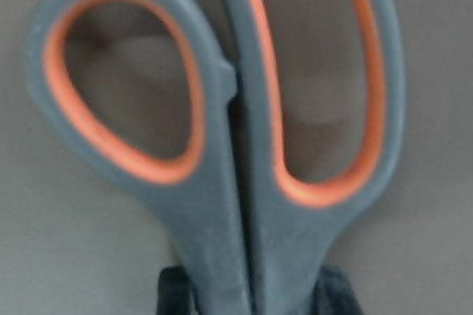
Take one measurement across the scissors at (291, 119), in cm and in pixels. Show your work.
Physical size ≈ 6.7 cm
Edge pixels: (148, 209), (400, 51)
Apparent size = √((400 - 148)² + (209 - 51)²) = 297 px
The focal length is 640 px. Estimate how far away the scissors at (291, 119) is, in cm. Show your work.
Distance = focal length · physical size / apparent size = 640 · 6.7 / 297 = 14.4 cm
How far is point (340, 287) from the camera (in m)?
0.145
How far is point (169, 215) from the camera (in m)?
0.138
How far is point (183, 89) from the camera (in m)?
0.147
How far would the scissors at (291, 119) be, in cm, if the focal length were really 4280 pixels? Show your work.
Distance = focal length · physical size / apparent size = 4280 · 6.7 / 297 = 96.6 cm
